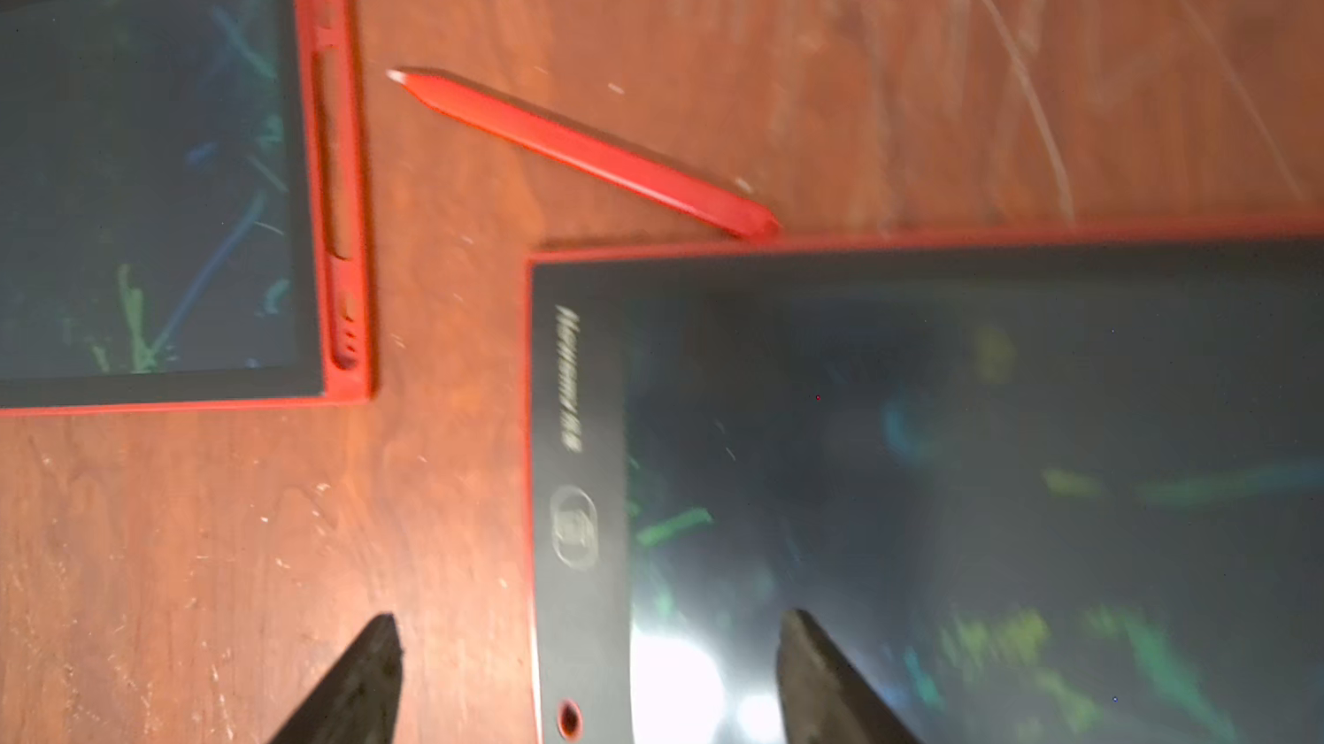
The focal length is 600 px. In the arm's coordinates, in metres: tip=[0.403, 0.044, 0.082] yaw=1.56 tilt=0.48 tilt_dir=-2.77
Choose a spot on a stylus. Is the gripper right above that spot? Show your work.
Stylus: at (665, 185)
Going straight down, the gripper lands at: (648, 509)
Gap right in the image ≈ 0.003 m
Gap up in the image ≈ 0.081 m
Image right, in the arm's axes = (cos(yaw), sin(yaw)) = (cos(1.56), sin(1.56)) = (0.011, 1.000)
Image up, in the arm's axes = (-sin(yaw), cos(yaw)) = (-1.000, 0.011)
Move = gap right × image right + gap up × image up = 0.003 × (0.011, 1.000) + 0.081 × (-1.000, 0.011) = (-0.081, 0.004) m
New position = tip + move = (0.403, 0.044) + (-0.081, 0.004) = (0.322, 0.048) m
Distance to move = √((-0.081)² + 0.004²) = 0.081 m
Lined up (within 0.02 m)? 0.081 ≥ 0.02, so no
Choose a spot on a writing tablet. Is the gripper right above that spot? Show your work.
Writing tablet: at (100, 167)
Going straight down, the gripper lands at: (648, 509)
Gap right in the image ≈ -0.182 m
Gap up in the image ≈ 0.092 m
Image right, in the arm's axes = (cos(yaw), sin(yaw)) = (cos(1.56), sin(1.56)) = (0.011, 1.000)
Image up, in the arm's axes = (-sin(yaw), cos(yaw)) = (-1.000, 0.011)
Move = gap right × image right + gap up × image up = -0.182 × (0.011, 1.000) + 0.092 × (-1.000, 0.011) = (-0.094, -0.181) m
New position = tip + move = (0.403, 0.044) + (-0.094, -0.181) = (0.309, -0.137) m
Distance to move = √((-0.094)² + (-0.181)²) = 0.204 m
Lined up (within 0.02 m)? 0.204 ≥ 0.02, so no
